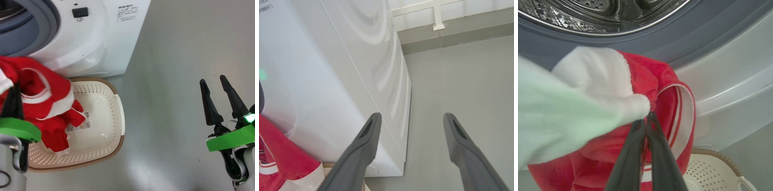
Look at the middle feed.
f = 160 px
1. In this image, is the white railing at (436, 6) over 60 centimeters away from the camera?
yes
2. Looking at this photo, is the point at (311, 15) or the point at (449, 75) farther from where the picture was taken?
the point at (449, 75)
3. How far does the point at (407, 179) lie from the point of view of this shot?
45.3 centimeters
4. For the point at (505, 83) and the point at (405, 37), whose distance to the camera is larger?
the point at (405, 37)
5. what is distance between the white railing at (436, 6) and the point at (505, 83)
67.3 centimeters
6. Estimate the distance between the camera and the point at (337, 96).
25.4 centimeters
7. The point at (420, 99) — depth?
70.7 centimeters
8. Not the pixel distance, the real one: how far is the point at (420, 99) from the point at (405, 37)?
60.9 centimeters
